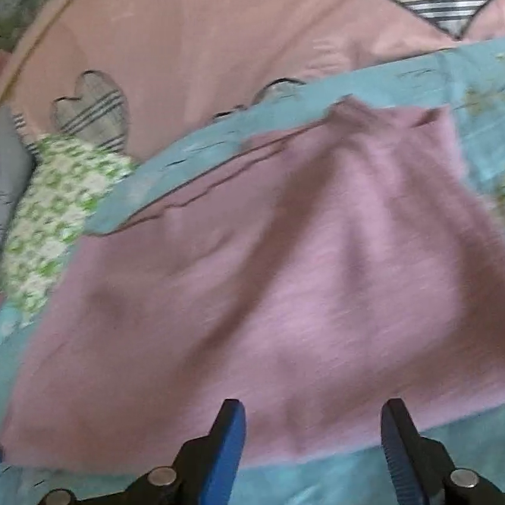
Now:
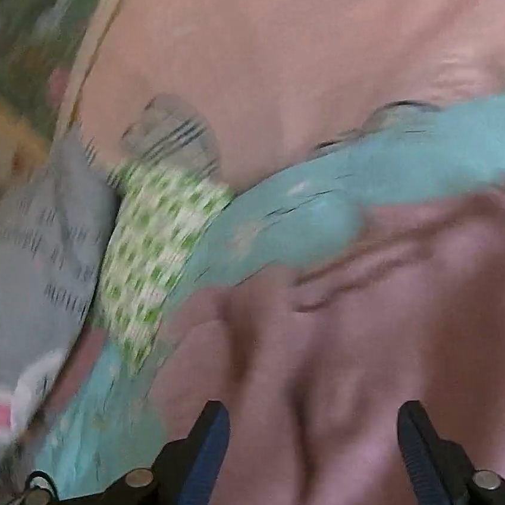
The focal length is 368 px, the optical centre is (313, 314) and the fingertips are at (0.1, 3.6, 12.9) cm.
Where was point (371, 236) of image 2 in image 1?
[243, 150]
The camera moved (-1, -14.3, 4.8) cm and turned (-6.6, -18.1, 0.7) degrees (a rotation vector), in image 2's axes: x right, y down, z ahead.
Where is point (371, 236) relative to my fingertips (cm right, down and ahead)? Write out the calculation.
In image 1: (243, 150)
Lens distortion: too large to triangulate
Estimated depth ~ 27.8 cm
Right of the camera ~ 4.5 cm
Down from the camera ~ -6.0 cm
From the fingertips = (right, down, depth) - fingertips = (4.5, -6.0, 27.8) - (0.1, 3.6, 12.9) = (4.4, -9.6, 14.9) cm
Between the fingers? no
